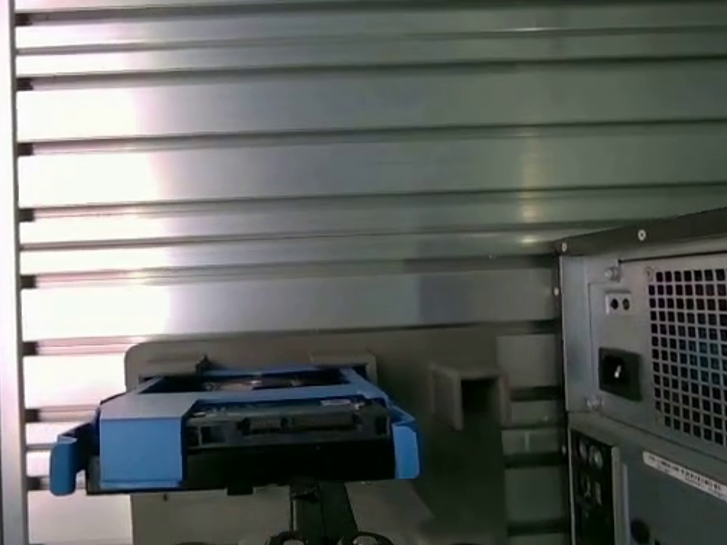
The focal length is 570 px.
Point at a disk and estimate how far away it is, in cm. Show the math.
Position in the image: (243, 448)
Endpoints: (67, 431), (417, 425)
Apparent size = sqrt((417 - 67)^2 + (431 - 425)^2) = 350 px
True size: about 11.4 cm
Distance = focal length * true size / apparent size = 570 * 11.4 / 350 = 18.6 cm
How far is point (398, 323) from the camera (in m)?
0.34
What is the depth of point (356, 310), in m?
0.34
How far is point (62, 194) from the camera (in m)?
0.34
